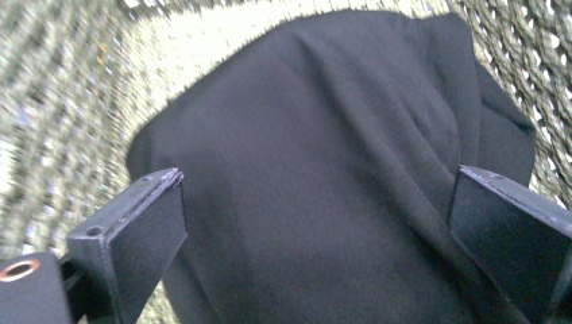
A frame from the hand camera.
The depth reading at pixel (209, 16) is twenty-three centimetres.
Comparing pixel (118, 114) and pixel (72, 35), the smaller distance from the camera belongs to pixel (72, 35).
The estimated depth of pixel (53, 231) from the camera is fourteen centimetres.
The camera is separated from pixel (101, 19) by twenty centimetres.
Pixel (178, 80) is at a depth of twenty-one centimetres.
